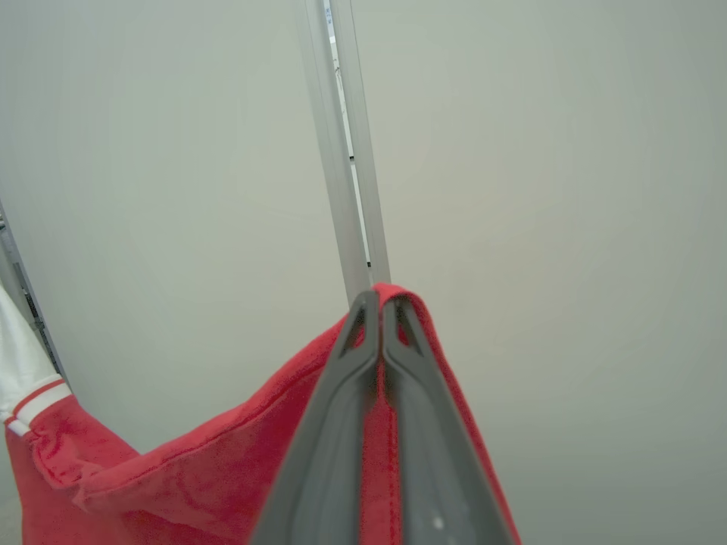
Prompt: What's the camera's distance to pixel [41, 223]? Measure in cm.
Response: Roughly 90.8 cm.

Prompt: Pixel [190, 237]: less than 30 cm from camera?
Response: Nope.

Prompt: Distance from pixel [41, 223] to pixel [567, 291]? Measure in cm.
Response: Roughly 115.0 cm.

